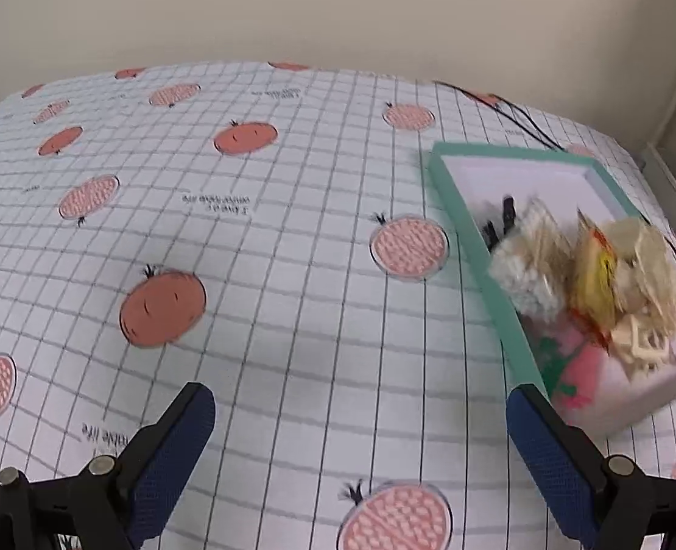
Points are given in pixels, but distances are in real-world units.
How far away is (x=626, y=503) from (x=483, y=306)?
0.744 feet

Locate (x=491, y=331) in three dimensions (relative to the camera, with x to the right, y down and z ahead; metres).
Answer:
(0.110, 0.041, 0.252)

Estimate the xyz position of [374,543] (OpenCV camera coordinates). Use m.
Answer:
(0.018, 0.148, 0.167)

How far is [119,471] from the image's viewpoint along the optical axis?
0.210 feet

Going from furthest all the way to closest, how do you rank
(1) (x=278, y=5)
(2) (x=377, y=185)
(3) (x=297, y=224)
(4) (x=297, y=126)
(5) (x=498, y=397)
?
(1) (x=278, y=5), (4) (x=297, y=126), (2) (x=377, y=185), (3) (x=297, y=224), (5) (x=498, y=397)

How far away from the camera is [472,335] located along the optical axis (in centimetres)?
25.0

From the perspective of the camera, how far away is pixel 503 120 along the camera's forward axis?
44.8 cm

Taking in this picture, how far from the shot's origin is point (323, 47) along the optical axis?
1.697 feet

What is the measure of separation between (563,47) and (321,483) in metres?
0.644

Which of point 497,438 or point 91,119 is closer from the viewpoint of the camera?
point 497,438

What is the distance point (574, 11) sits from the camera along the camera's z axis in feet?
1.227

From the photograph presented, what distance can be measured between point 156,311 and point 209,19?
20.20 inches

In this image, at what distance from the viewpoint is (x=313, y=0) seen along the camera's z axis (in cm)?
45.3

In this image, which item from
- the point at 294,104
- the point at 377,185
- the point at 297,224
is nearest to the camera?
the point at 297,224

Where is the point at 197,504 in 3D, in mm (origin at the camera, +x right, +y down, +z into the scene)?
(-83, 130, 174)

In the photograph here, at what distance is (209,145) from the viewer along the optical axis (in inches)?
14.53

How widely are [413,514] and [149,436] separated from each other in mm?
165

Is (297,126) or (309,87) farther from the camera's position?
(309,87)

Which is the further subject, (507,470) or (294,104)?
(294,104)

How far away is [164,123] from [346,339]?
35.2 cm

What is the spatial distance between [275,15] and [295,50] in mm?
70

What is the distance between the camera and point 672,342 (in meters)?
0.247

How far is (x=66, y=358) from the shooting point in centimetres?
21.8
